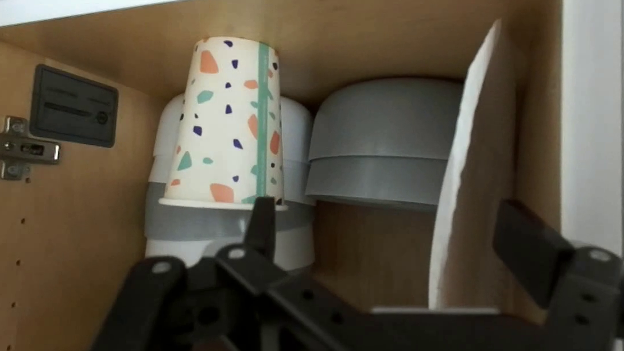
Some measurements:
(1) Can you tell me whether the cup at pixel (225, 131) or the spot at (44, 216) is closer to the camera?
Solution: the cup at pixel (225, 131)
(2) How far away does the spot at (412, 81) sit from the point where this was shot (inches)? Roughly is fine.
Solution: 13in
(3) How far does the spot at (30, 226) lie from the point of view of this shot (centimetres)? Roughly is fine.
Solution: 33cm
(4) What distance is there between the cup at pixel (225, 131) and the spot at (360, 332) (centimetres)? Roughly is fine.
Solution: 20cm
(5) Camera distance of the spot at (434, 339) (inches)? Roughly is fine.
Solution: 3in
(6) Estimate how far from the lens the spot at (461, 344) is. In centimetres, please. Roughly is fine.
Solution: 9cm
